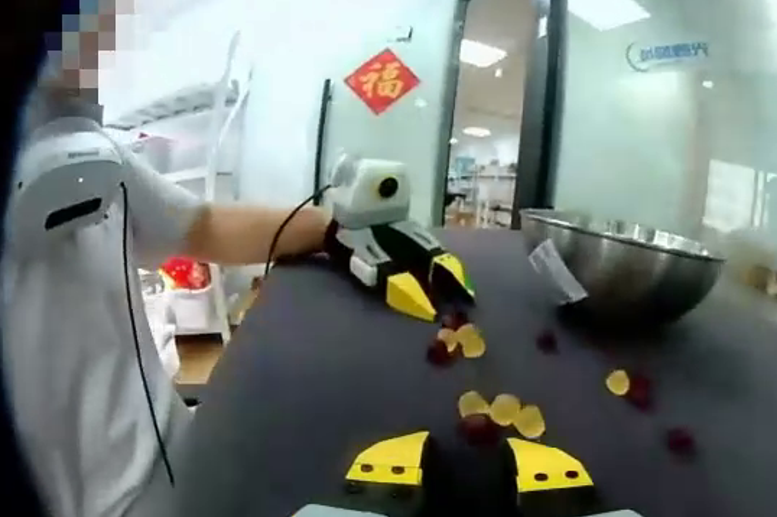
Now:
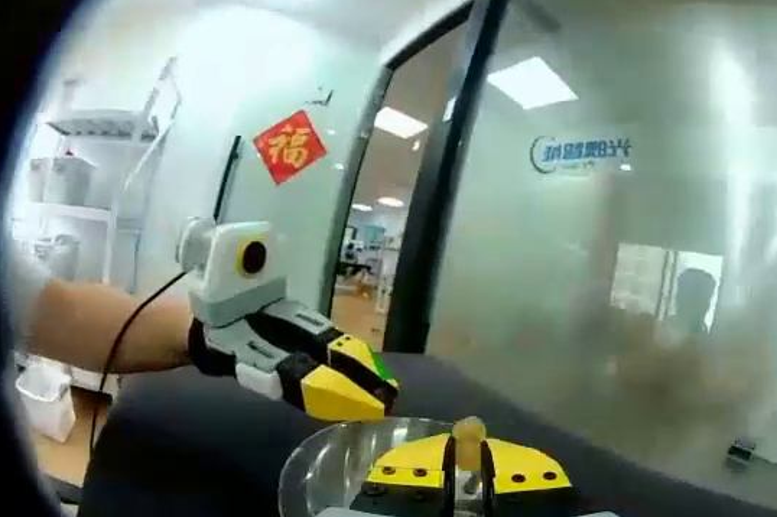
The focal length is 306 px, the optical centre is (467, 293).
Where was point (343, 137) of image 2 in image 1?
[433, 66]
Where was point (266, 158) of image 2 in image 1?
[361, 93]
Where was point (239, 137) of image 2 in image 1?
[328, 81]
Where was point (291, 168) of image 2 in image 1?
[388, 99]
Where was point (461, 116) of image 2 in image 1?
[555, 29]
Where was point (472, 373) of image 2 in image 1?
hidden
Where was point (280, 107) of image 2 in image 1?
[364, 49]
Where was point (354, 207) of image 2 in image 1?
[456, 127]
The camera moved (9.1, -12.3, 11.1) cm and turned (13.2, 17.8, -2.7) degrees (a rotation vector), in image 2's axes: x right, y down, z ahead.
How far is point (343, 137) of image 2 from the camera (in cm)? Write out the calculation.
Same point in image 1: (433, 66)
Lens distortion: too large to triangulate
Depth ≈ 151.2 cm
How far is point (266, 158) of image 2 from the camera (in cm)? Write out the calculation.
Same point in image 1: (361, 93)
Lens distortion: too large to triangulate
Depth ≈ 130.2 cm
